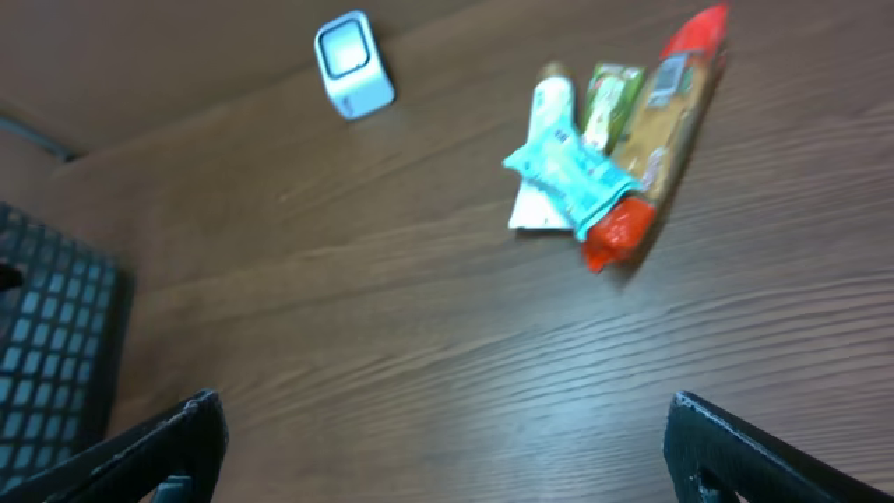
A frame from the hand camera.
how far do the fingers have to go forward to get to the teal packet near (584, 183)
[inches] A rough figure will do. Reply in plain English. 14 inches from the fingertips.
Say whether the teal packet near (584, 183) is left of the gripper. No
